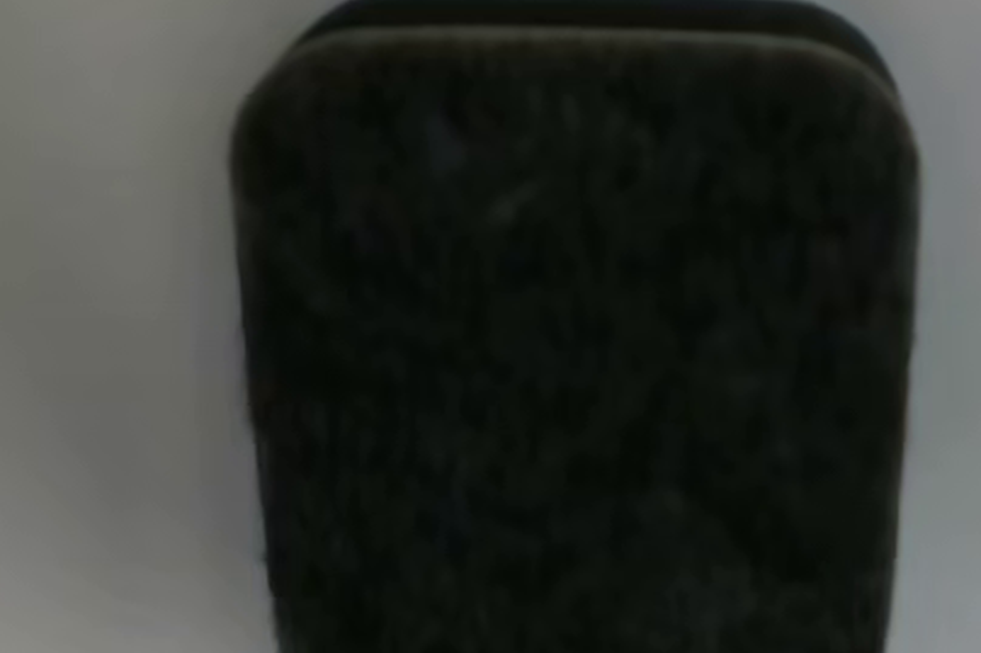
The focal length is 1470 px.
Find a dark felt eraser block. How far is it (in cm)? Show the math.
Position in the image: (569, 484)
Edges: (258, 468), (899, 468)
Size in the image = 899 − 258 = 641 px
Real size ≈ 4.7 cm
Depth = focal length × real size / size in the image = 1470 × 4.7 / 641 = 10.8 cm
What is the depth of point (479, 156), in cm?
9.7
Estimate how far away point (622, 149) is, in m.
0.10
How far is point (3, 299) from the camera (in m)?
0.12
